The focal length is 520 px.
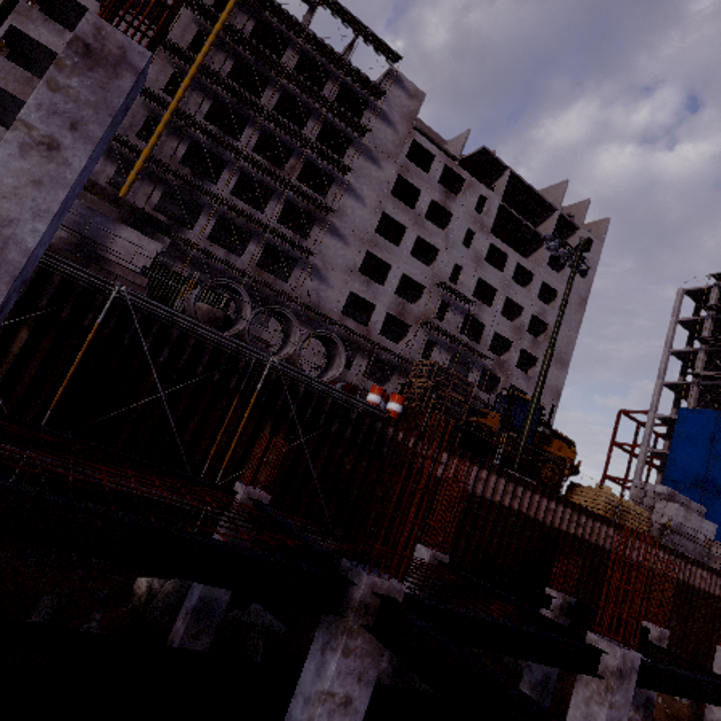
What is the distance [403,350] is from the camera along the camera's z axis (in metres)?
45.9

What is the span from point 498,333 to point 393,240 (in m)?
14.1

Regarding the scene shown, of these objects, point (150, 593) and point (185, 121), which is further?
point (185, 121)

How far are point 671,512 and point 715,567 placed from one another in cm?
487

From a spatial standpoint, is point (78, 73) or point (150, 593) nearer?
point (78, 73)

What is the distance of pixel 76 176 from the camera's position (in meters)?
4.66

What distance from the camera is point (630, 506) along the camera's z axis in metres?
24.8

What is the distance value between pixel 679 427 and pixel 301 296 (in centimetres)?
4070

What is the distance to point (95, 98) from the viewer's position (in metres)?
4.73

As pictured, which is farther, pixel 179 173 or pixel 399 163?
pixel 399 163

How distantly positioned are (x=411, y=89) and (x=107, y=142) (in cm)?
4792

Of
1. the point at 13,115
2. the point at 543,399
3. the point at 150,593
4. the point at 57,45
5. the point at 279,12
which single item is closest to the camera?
the point at 150,593

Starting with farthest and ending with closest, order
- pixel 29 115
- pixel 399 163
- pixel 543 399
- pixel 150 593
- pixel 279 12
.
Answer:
pixel 543 399 → pixel 399 163 → pixel 279 12 → pixel 150 593 → pixel 29 115

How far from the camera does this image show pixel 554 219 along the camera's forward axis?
55788 mm

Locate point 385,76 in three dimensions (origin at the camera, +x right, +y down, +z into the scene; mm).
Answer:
(2327, -25836, 45569)

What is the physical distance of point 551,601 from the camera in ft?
48.9

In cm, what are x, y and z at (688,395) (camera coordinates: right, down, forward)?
(3777, 386, 5825)

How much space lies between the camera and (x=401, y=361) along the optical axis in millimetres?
45505

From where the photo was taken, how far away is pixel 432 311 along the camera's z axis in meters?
47.4

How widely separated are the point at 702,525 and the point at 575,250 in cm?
1658

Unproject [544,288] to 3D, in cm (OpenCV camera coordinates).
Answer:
(2088, -819, 5714)

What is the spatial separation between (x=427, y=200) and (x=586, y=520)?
110ft

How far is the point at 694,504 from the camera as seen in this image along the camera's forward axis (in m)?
28.0
